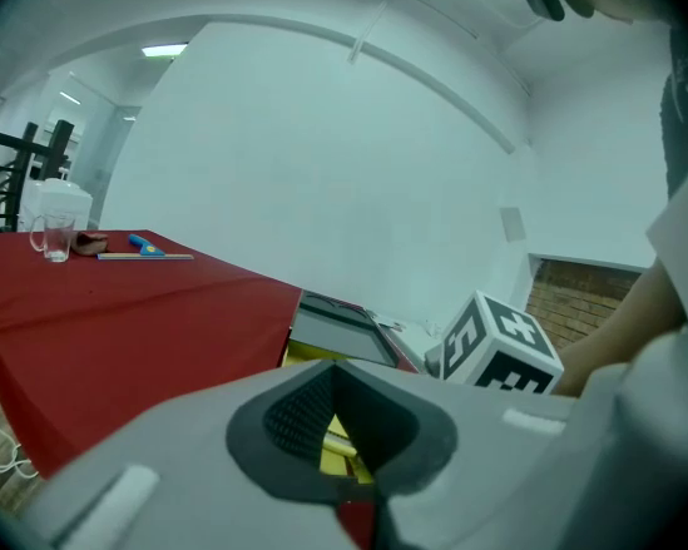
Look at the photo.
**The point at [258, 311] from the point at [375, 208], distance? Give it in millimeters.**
Best guess: 635 mm.

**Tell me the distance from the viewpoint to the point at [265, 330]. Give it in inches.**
It's about 14.9 in away.

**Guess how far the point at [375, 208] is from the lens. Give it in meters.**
About 0.804 m.

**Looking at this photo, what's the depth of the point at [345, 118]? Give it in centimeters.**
That's 70.4 cm.

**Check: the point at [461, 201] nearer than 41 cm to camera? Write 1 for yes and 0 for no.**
0

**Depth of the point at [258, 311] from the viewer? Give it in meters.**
Looks like 0.447 m.

